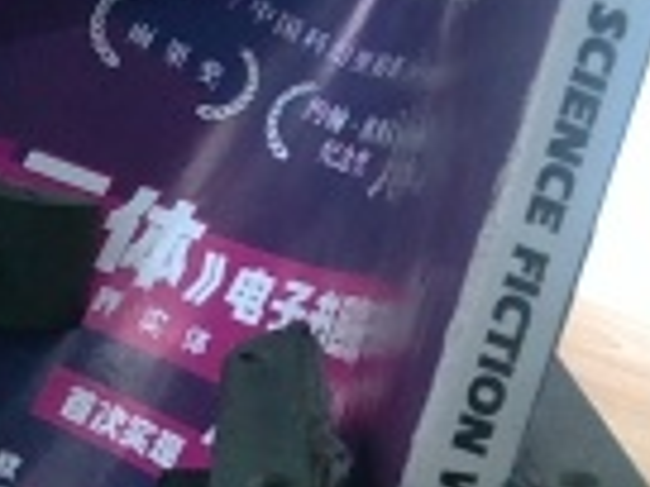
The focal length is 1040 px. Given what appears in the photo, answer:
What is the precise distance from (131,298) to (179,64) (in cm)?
4.2

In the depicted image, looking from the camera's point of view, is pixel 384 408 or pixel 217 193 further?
pixel 217 193

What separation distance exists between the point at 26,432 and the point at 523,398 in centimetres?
11.7

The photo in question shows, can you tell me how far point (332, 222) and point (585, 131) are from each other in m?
0.113

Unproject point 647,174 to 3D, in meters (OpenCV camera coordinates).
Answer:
(0.592, -0.124, 1.951)

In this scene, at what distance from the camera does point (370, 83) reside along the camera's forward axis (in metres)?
0.188

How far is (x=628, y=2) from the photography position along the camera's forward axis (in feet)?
0.240

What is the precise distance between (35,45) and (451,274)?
121 mm

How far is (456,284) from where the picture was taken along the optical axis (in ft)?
0.253

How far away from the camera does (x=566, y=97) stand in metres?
0.073

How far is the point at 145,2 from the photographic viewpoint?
0.183 m

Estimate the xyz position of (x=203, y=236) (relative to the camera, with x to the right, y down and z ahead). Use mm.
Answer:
(-21, -1, 183)

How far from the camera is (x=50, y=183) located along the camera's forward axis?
178 millimetres

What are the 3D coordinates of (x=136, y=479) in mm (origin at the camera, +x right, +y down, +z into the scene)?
(-32, 40, 173)

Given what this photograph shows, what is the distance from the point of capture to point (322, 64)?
18.9 centimetres

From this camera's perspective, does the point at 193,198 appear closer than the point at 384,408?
No

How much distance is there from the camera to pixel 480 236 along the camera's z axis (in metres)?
0.075

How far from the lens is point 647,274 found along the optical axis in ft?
6.576

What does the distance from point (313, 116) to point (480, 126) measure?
0.103 meters

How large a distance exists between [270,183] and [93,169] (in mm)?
31
